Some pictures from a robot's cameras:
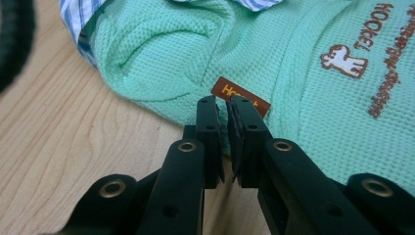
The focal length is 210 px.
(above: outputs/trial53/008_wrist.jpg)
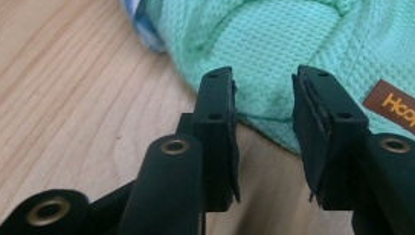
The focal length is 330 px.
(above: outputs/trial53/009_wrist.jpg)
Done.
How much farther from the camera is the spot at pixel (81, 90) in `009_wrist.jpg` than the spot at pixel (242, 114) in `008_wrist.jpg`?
3.7 centimetres
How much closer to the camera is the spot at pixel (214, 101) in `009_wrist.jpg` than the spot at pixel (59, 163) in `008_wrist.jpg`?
2.8 centimetres
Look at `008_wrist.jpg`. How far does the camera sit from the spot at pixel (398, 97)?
10.7 centimetres
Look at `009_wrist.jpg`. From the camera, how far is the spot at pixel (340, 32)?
11.5 centimetres
